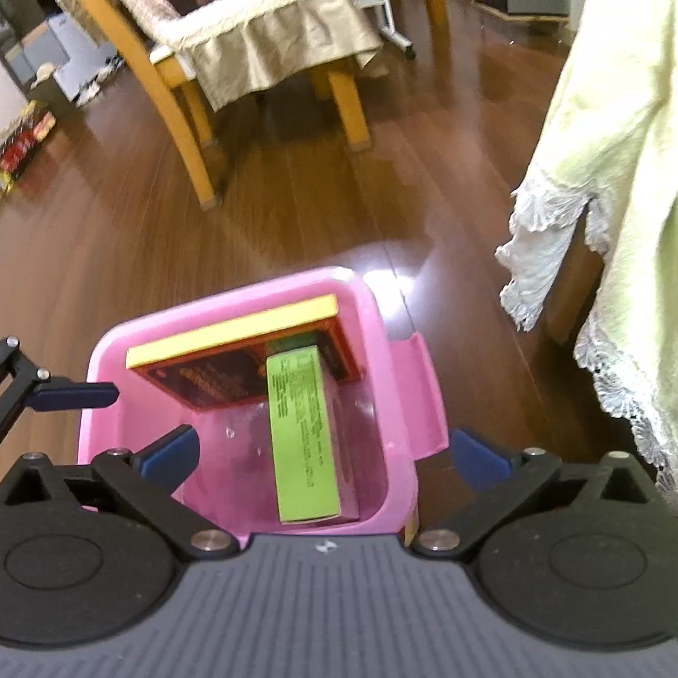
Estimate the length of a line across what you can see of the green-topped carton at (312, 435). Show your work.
Real span ≈ 4.4 cm
Endpoints: (272, 442), (336, 432)
Apparent span = sqrt((336 - 272)^2 + (442 - 432)^2) = 65 px
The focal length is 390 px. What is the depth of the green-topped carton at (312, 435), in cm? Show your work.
Distance = focal length * real span / apparent span = 390 * 4.4 / 65 = 26.4 cm
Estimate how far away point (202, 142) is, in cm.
105.1
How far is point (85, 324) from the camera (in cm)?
81.0
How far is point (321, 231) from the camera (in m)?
0.75
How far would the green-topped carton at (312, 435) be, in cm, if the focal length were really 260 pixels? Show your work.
Distance = focal length * real span / apparent span = 260 * 4.4 / 65 = 17.6 cm
